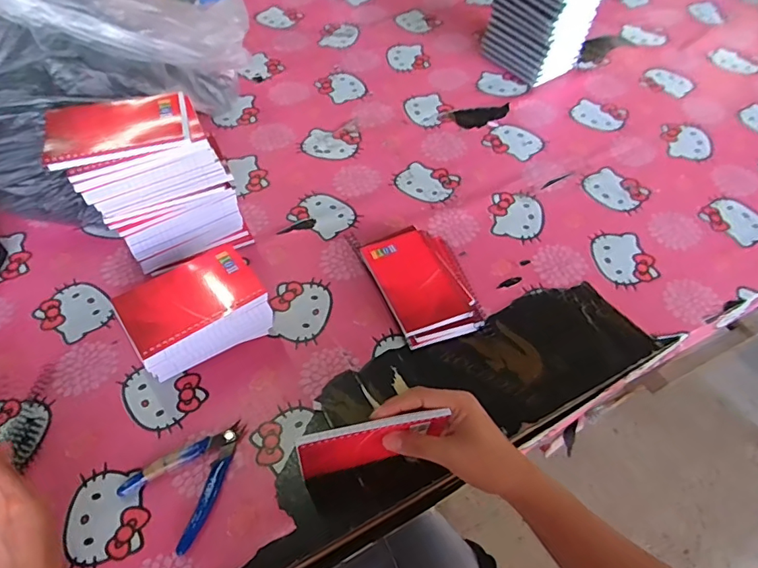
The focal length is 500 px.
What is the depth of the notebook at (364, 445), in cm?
44.1
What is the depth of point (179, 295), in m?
0.488
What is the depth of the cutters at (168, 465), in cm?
46.9
